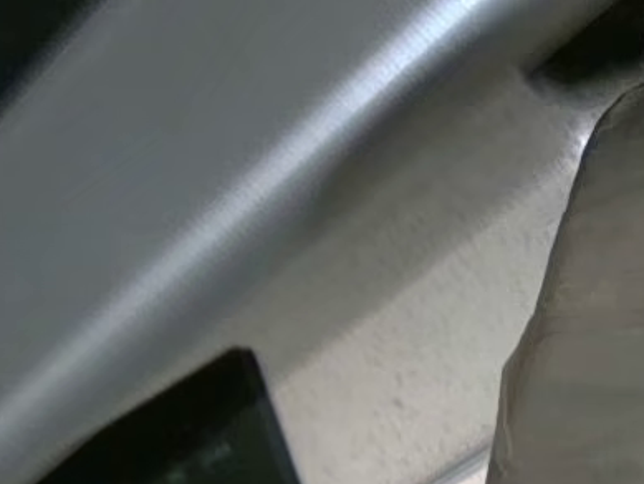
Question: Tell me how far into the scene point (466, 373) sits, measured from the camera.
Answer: 43.5 cm

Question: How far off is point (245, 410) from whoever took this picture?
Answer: 51.8 cm

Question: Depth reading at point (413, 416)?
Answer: 45.6 cm

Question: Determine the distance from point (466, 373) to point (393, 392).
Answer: 3.9 cm

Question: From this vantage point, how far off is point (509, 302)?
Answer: 41.6 cm

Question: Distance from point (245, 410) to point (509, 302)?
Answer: 15.5 cm

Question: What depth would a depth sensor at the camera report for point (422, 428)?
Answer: 45.3 cm

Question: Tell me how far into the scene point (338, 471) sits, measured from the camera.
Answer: 48.7 cm

